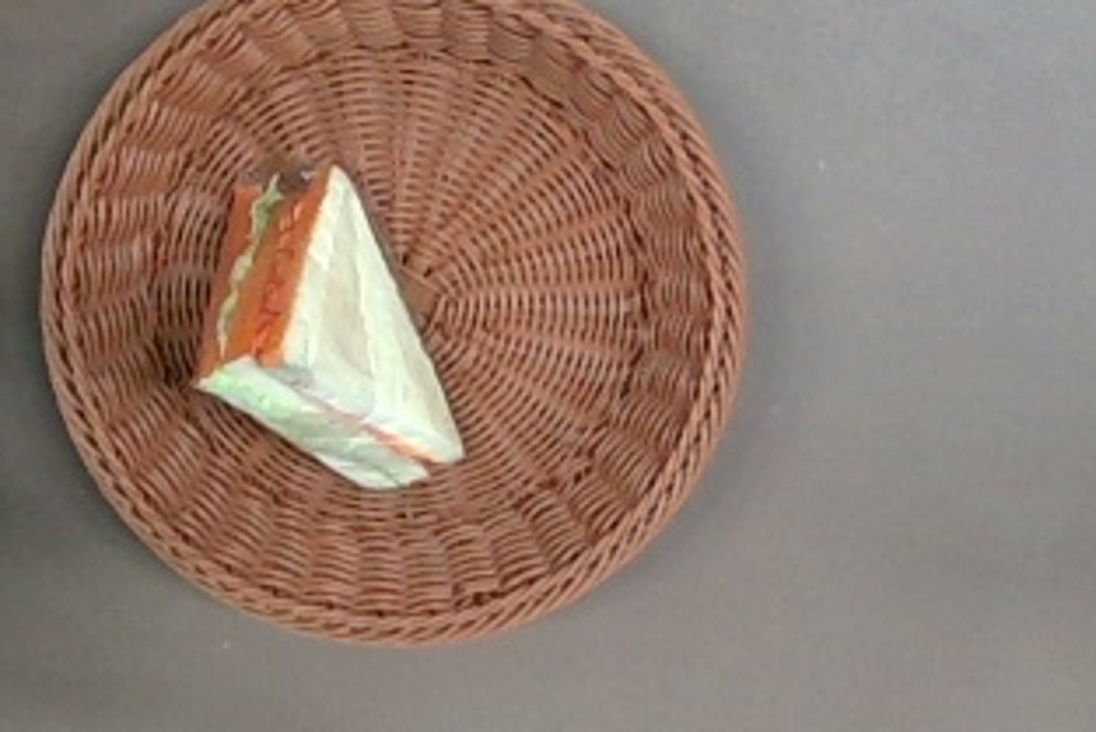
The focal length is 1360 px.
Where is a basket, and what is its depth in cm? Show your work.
Position in the image: (537, 173)
Edges: (43, 299), (744, 299)
Size in the image = 744 − 43 = 701 px
Actual size ≈ 28.9 cm
Depth = focal length × actual size / size in the image = 1360 × 28.9 / 701 = 56.1 cm
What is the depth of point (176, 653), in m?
0.640
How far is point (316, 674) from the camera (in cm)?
64.6
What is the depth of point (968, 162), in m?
0.608
